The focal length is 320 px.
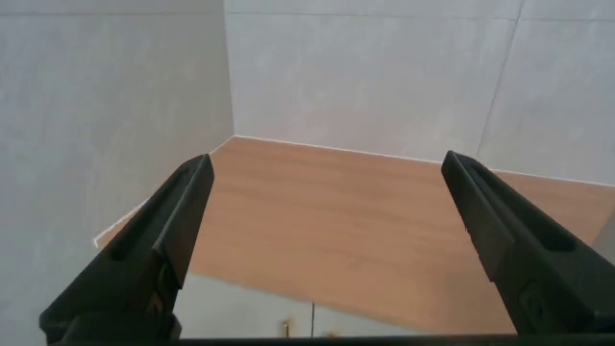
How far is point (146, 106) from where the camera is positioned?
2.326 feet

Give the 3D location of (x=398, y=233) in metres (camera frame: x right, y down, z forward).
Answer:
(0.193, 0.122, 0.665)

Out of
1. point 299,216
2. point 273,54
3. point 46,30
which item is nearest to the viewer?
point 46,30

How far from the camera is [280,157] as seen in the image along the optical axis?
974 mm

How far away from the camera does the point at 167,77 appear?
756 mm

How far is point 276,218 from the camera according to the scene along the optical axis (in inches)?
27.79

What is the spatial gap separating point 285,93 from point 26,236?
0.705 m

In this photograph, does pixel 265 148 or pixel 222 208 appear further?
pixel 265 148

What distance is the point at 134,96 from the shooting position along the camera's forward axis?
2.205 ft

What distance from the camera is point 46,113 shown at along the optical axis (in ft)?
1.652

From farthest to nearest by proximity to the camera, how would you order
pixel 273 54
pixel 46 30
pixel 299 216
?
pixel 273 54 → pixel 299 216 → pixel 46 30

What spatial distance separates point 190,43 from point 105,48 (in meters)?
0.257

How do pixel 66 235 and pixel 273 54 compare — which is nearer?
pixel 66 235

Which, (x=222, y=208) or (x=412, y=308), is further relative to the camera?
(x=222, y=208)

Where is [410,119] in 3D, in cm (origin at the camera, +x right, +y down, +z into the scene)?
(30.0, -16.2, 91.1)

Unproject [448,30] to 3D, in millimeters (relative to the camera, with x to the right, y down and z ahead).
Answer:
(354, -364, 785)

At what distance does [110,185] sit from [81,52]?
259 millimetres

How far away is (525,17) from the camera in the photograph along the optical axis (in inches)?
28.95

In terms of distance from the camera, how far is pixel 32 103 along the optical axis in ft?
1.602

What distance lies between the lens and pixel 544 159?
34.25 inches

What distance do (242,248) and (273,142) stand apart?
0.510 metres

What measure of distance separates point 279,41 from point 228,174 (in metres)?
0.408

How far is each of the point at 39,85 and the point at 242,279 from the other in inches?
17.86
